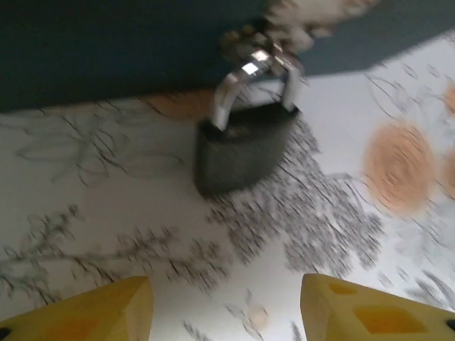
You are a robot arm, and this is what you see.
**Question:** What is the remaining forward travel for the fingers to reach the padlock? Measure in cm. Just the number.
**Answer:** 1.6

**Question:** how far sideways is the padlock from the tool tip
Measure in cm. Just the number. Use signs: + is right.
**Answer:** 0.4

